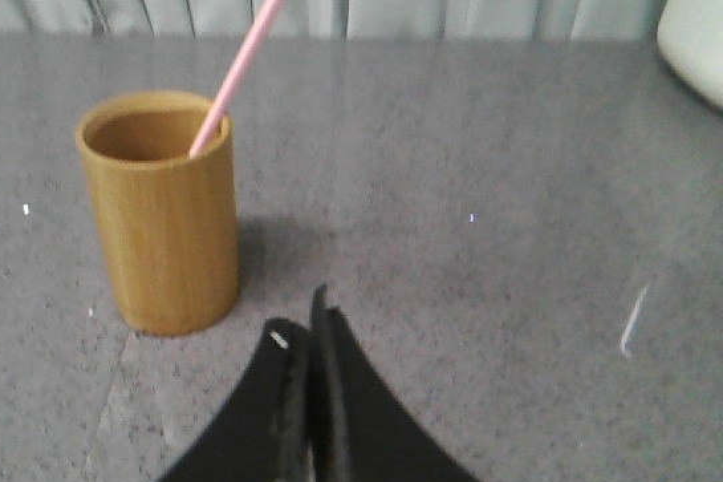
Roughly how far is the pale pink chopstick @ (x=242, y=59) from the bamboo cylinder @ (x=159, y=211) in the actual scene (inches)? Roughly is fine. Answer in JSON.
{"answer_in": 4}

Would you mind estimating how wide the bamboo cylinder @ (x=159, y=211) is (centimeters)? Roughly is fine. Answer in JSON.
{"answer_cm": 8}

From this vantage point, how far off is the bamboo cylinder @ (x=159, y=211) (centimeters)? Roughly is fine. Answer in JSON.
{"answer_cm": 34}

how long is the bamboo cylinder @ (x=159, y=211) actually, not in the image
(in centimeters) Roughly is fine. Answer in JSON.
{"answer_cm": 14}

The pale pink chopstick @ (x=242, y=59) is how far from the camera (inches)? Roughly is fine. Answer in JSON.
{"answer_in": 14}

